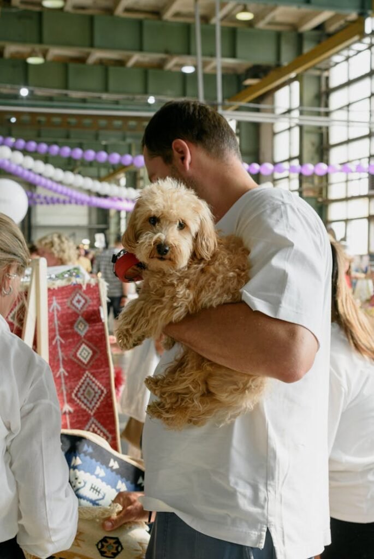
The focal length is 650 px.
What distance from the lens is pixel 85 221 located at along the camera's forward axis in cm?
3678

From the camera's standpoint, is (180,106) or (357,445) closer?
(180,106)

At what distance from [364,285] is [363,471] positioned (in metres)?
7.53

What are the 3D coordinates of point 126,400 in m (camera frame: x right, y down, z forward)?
(-0.39, 0.79, 4.21)

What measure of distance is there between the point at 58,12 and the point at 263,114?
5.41 meters

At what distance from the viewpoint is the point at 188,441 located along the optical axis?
1621 millimetres

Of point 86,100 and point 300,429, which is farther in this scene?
point 86,100

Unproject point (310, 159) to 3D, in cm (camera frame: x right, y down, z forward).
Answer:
(355, -345, 1864)

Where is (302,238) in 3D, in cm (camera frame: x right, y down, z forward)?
(28, -10, 154)

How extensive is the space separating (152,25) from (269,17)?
2226 mm

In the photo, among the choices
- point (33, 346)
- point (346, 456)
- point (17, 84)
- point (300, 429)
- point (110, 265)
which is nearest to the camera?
point (300, 429)

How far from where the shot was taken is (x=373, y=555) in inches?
90.3

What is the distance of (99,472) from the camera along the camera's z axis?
2814 mm

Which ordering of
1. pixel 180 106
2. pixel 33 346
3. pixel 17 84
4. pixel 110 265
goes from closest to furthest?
pixel 180 106, pixel 33 346, pixel 110 265, pixel 17 84

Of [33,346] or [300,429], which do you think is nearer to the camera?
[300,429]

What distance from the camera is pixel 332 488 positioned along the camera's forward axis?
2.33 metres

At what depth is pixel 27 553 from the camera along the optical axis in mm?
1964

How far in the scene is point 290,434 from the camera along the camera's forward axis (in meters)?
1.56

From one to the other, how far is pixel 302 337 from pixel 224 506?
446mm

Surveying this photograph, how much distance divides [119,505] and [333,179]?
17.1 meters

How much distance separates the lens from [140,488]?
299 centimetres

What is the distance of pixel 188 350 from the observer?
1.72m

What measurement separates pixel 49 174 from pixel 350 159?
342 inches
